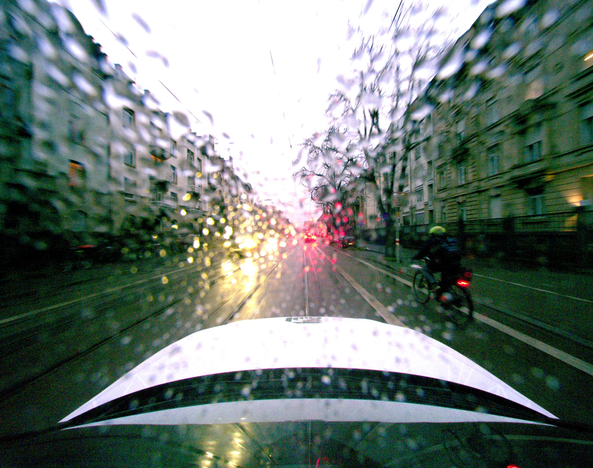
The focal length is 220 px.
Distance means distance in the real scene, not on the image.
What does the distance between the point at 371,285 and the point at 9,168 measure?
722 inches

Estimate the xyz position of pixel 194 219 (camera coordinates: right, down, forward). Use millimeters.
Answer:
(-16303, -1973, 34001)

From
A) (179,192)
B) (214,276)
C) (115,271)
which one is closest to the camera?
(214,276)

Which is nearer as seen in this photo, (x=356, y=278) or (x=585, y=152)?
(x=356, y=278)

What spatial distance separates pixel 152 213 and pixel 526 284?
94.8ft

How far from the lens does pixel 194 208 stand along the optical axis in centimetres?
3426

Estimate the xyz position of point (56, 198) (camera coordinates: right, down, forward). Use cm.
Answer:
(-1495, -207, 1358)

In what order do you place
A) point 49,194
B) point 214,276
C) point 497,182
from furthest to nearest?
point 497,182
point 49,194
point 214,276

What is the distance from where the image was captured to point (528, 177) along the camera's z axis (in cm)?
1451

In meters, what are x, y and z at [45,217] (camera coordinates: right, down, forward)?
(-16.32, -0.98, 14.21)

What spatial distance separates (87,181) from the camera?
17614 millimetres

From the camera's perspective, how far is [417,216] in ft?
95.5

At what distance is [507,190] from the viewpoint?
53.0ft

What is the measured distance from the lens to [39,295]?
6681 millimetres

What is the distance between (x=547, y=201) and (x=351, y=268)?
44.8 ft

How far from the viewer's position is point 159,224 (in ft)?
86.4

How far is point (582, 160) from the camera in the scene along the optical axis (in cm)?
1164

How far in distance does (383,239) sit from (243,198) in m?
43.9

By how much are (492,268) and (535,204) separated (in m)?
11.6

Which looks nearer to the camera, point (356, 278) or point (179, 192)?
point (356, 278)

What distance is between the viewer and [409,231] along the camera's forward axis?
1910 centimetres

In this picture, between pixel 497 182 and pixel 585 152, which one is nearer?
pixel 585 152

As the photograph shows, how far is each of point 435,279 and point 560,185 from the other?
1566 cm
